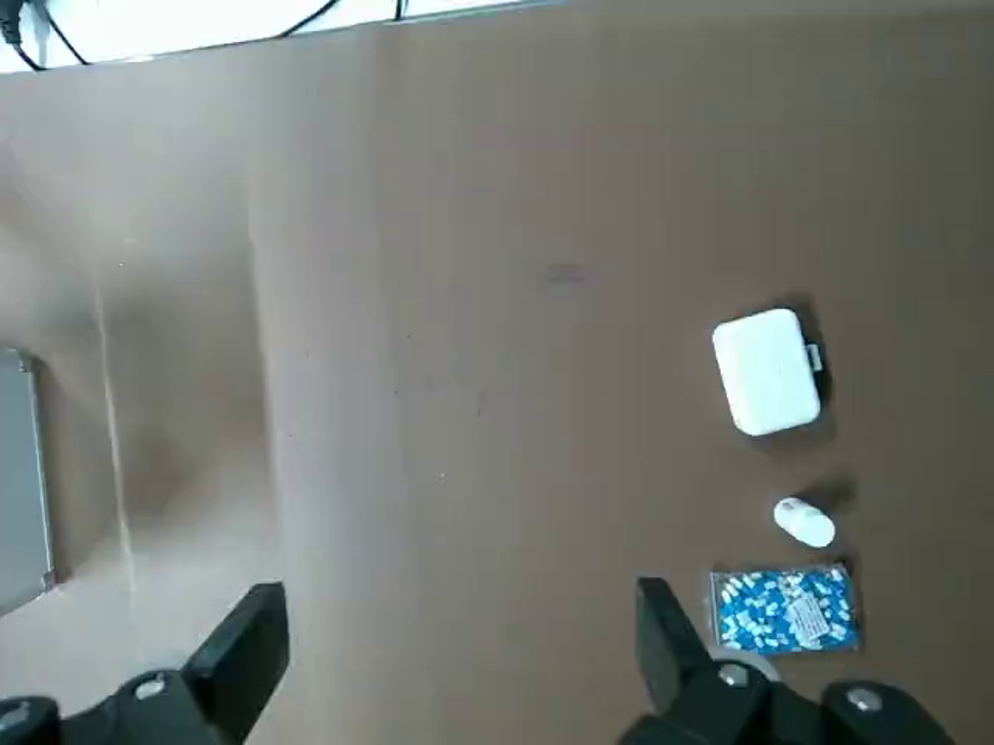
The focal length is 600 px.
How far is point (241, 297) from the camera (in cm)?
59.6
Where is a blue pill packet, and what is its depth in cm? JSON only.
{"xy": [781, 612], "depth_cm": 57.5}
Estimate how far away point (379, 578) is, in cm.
60.0
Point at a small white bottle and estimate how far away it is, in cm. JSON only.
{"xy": [795, 516], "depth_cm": 54.6}
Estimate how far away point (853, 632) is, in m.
0.575
